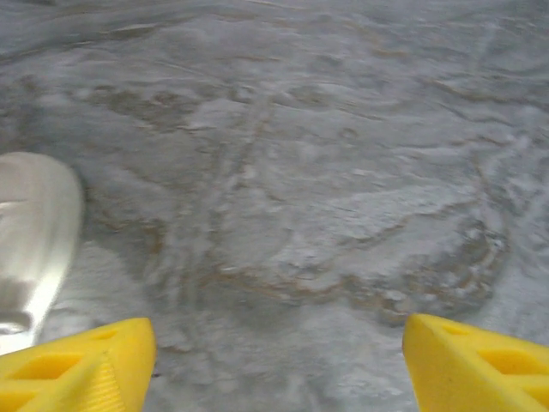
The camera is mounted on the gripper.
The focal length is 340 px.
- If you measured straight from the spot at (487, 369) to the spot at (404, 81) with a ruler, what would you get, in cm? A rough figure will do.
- about 27 centimeters
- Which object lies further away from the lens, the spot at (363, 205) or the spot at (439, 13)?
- the spot at (439, 13)
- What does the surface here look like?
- Grey, marble-like stone with white and brown veins
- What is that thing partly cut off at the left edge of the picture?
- A shiny, pale silvery object with a rounded end
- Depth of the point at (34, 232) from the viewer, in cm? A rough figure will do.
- about 24 centimeters
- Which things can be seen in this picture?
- Two yellow gripper fingers, a shiny silvery object, a grey veined surface
